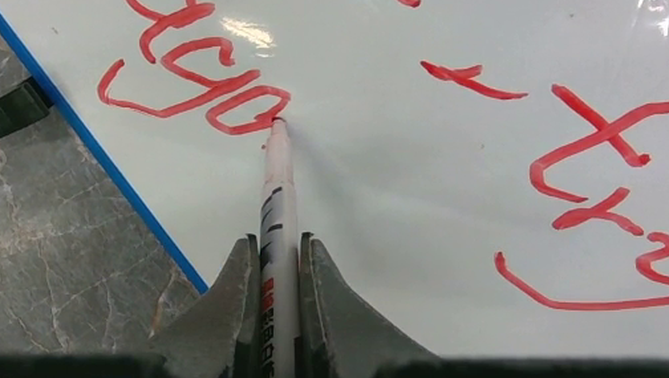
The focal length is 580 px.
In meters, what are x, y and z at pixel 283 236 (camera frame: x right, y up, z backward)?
(-0.013, -0.012, -0.141)

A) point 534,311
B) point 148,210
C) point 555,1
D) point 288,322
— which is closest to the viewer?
point 288,322

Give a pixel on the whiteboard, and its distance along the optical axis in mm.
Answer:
(474, 171), 178 mm

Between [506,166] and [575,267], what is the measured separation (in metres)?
0.042

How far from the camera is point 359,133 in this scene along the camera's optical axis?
18.1cm

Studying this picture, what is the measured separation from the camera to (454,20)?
15.6 centimetres

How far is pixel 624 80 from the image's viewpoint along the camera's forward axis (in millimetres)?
153

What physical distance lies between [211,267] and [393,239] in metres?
0.078

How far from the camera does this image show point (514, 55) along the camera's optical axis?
15.7cm

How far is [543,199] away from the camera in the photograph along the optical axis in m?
0.177

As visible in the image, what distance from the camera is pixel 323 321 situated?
0.296 feet

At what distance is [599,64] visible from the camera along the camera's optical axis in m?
0.152

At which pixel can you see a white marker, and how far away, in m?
(276, 185), 0.157 m

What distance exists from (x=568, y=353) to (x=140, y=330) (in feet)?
0.575

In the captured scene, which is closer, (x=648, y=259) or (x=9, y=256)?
(x=648, y=259)

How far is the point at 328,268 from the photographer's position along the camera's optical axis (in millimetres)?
119

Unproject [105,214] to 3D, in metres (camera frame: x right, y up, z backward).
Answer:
(-0.098, -0.011, -0.239)

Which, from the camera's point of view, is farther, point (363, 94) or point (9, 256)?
point (9, 256)

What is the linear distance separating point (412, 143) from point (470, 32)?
3.8cm
